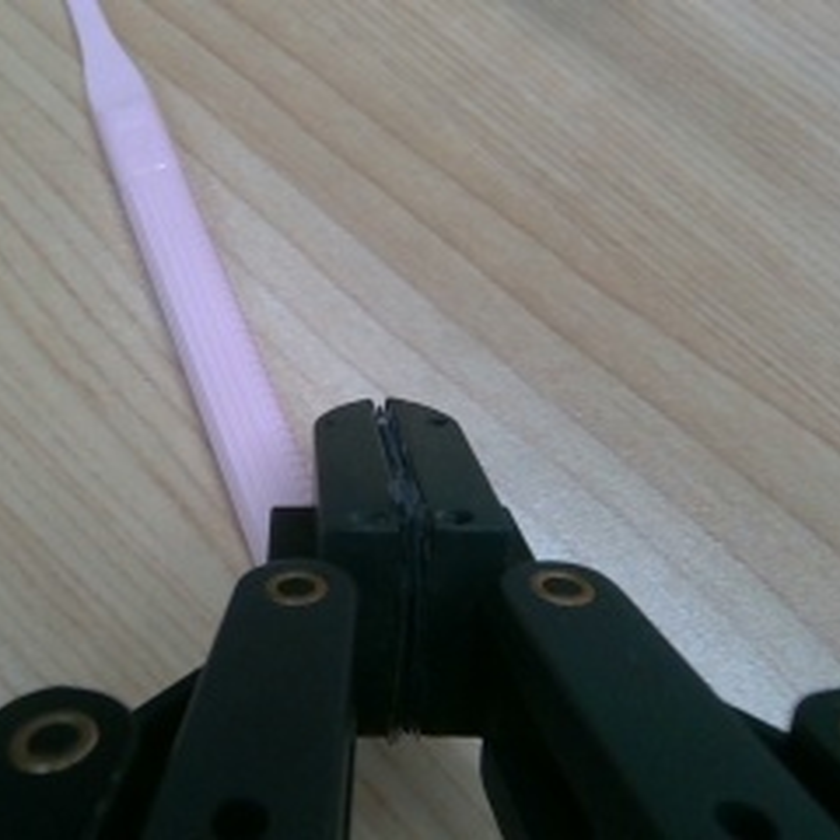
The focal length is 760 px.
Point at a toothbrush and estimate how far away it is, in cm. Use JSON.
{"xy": [176, 264], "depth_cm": 13.7}
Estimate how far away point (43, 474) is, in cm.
12.6
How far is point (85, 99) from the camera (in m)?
0.16
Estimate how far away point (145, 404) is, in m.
0.13
